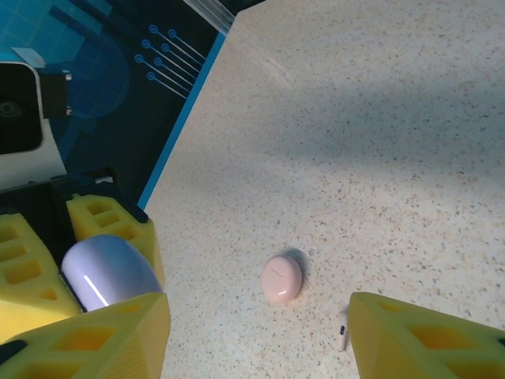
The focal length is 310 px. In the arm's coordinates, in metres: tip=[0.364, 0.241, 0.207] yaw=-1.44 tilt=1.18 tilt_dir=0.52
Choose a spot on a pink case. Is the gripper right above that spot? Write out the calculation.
Pink case: pixel (282, 277)
Spot straight below the gripper: (449, 352)
Error right in the image ≈ -0.127 m
Error up in the image ≈ 0.076 m
Image right, in the arm's axes = (cos(yaw), sin(yaw)) = (cos(-1.44), sin(-1.44)) = (0.130, -0.991)
Image up, in the arm's axes = (-sin(yaw), cos(yaw)) = (0.991, 0.130)
Move = error right × image right + error up × image up = -0.127 × (0.130, -0.991) + 0.076 × (0.991, 0.130) = (0.059, 0.136) m
Goal = tip + move = (0.364, 0.241) + (0.059, 0.136) = (0.423, 0.377) m
Length of the move = √(0.059² + 0.136²) = 0.148 m
Lined up (within 0.02 m)? 0.148 ≥ 0.02, so no
